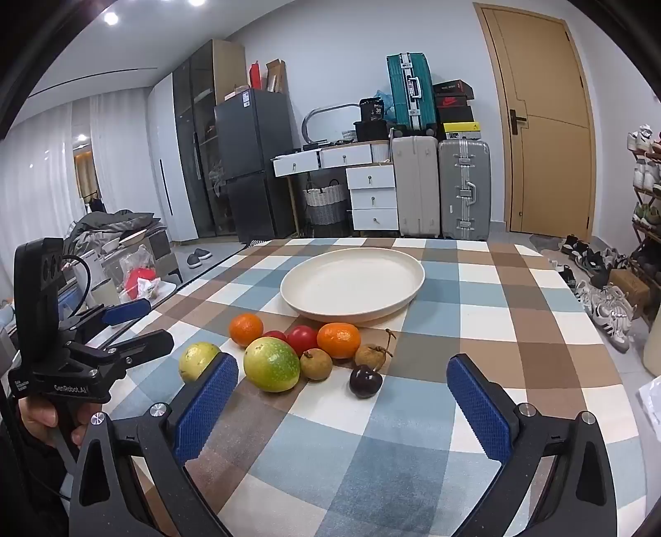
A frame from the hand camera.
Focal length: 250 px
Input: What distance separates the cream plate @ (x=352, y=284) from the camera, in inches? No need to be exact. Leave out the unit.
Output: 15
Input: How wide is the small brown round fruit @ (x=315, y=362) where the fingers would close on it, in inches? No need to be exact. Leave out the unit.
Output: 1
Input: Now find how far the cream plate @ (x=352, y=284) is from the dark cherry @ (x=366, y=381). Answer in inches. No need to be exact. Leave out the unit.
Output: 8
